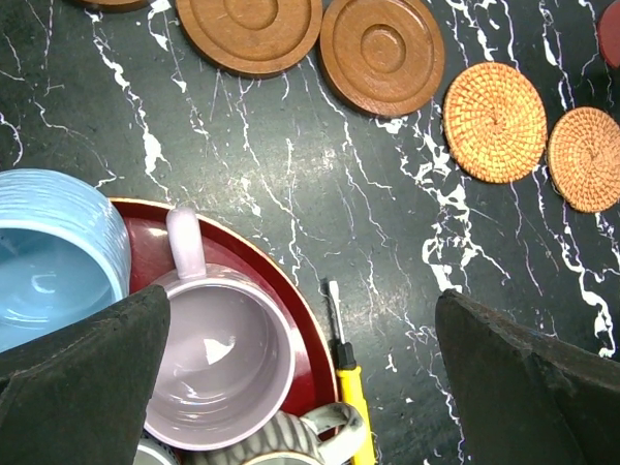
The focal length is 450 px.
[request] If the light blue cup at x=16, y=267 is dragged toward the mauve mug at x=223, y=382, which side of the light blue cup at x=16, y=267 trails, left or right?
[reply] left
[request] If a tag for the gripper must sit beside it facing away from the mauve mug at x=223, y=382, should it go on the gripper's right or left side?
[reply] right
[request] If this photo were rotated 90 degrees clockwise, would the light blue cup at x=16, y=267 end up nearer the top or bottom?
[reply] top
